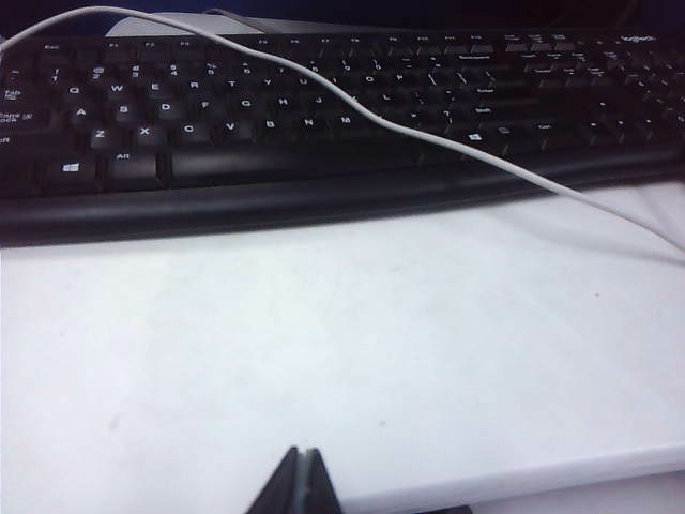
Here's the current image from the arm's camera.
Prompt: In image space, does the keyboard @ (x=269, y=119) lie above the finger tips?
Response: Yes.

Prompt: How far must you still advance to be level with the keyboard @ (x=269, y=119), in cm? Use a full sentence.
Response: Along where the gripper points, the separation between its tips and the keyboard @ (x=269, y=119) is 17.6cm.

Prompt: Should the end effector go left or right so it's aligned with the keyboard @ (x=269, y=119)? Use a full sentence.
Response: Relative to my fingers, the keyboard @ (x=269, y=119) is on my left.

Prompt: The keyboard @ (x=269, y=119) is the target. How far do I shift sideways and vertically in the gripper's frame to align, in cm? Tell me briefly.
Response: The gripper should go 3.3cm to the left and 2.3cm up.

